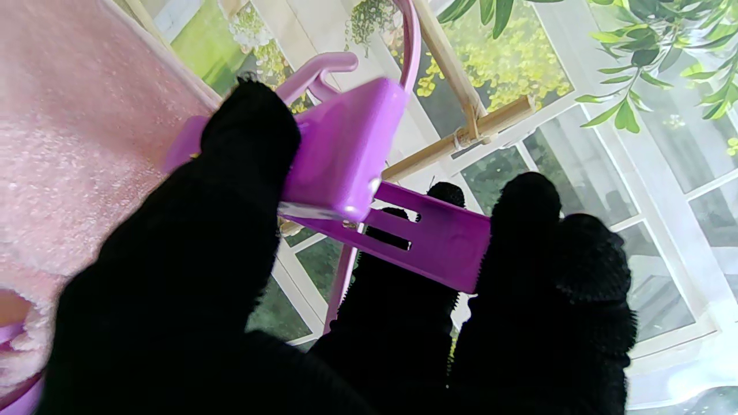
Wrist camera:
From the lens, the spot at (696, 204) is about 15 inches away.
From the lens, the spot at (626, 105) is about 15 inches away.
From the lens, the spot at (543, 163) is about 16 inches away.
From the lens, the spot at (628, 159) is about 15 inches away.
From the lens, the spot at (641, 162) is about 15 inches away.
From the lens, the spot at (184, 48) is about 19 inches away.
